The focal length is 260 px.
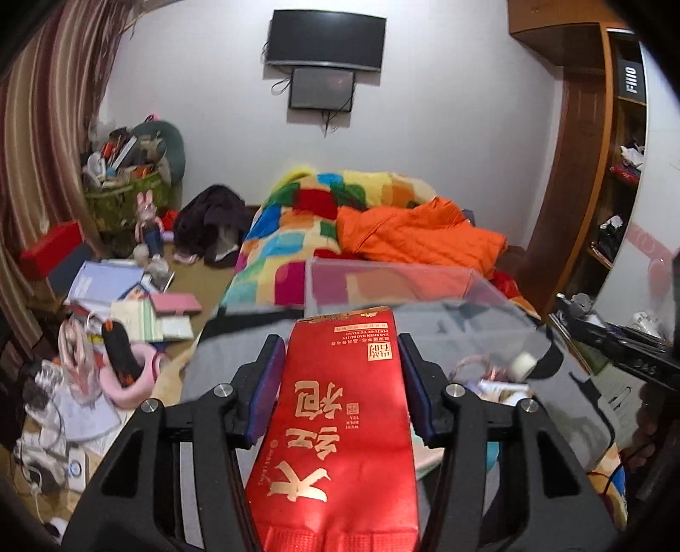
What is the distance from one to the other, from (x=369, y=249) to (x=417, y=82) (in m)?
1.509

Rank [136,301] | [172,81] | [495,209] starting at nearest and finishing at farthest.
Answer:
[136,301]
[172,81]
[495,209]

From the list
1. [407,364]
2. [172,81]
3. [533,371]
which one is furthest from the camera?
[172,81]

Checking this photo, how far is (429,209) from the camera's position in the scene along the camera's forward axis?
0.748 m

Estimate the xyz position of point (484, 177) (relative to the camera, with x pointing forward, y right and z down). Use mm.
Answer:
(1793, 1177, -792)

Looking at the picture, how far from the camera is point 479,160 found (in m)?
1.712

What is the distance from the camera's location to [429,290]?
37.7 cm

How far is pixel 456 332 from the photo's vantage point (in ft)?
1.132

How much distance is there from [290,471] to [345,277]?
0.294m

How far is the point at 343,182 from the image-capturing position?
96.2cm

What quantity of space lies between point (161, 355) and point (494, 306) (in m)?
0.643

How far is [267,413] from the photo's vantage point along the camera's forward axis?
0.258ft

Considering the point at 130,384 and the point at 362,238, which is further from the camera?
the point at 362,238

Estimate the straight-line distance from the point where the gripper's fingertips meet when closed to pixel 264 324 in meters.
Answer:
0.218

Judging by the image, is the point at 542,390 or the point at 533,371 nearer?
the point at 542,390

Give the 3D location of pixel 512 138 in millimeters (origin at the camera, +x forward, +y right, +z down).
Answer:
(1605, 1430, -1132)

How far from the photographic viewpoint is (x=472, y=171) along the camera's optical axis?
5.791 ft

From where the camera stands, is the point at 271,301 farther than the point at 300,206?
No

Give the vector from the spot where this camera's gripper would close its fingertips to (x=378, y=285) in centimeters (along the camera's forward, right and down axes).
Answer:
(23.0, 5.2, -2.0)

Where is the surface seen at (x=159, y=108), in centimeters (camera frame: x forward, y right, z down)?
(122.3, -127.6, -116.9)

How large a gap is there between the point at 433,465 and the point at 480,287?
0.268m

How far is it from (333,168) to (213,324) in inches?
63.26

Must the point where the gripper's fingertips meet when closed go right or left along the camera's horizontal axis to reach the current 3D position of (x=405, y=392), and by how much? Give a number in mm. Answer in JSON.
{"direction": "right", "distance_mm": 24}

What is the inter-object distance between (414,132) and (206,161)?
1466mm

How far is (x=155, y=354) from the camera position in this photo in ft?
1.475

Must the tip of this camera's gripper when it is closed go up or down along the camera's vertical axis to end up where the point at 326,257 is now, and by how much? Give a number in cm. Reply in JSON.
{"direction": "up", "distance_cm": 7.6}

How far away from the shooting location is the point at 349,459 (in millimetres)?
64
